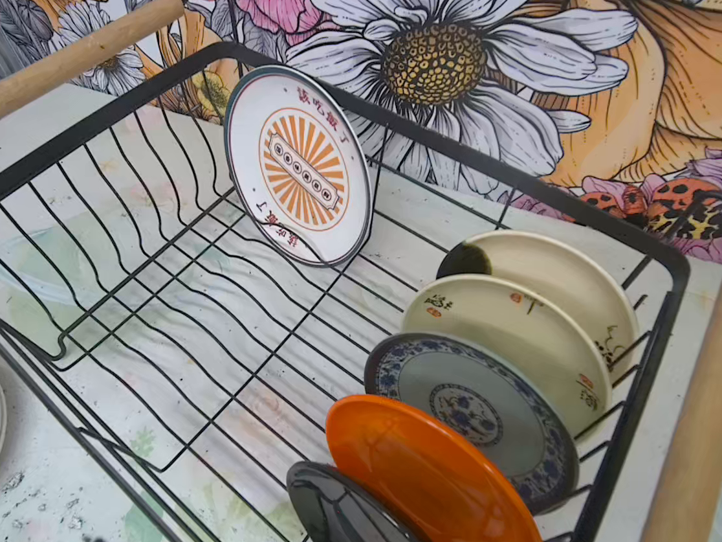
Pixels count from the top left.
[request] If I'm looking through this camera, how far away is point <243, 513>? [cm]
[reply] About 32.5 cm.
[request] Please report how much more distance separates the camera from point <354, 340> than from point <259, 486>. [cm]
[reply] 7.9 cm, approximately.
[request] Along the viewing direction, how far away is point <554, 133>? [cm]
[reply] Roughly 48.1 cm.
[request] what is distance between point <557, 65> and point <243, 513>
[cm]
[reply] The distance is about 46.1 cm.
[request] How far is point <557, 65> from where the picture was taken? [cm]
[reply] Maybe 43.7 cm.
[request] How far back from the lens is point <607, 69>? [cm]
[reply] 42.6 cm from the camera.
[request] What is the depth value of point <137, 378>? [cm]
[reply] The camera is 38.7 cm from point <137, 378>.
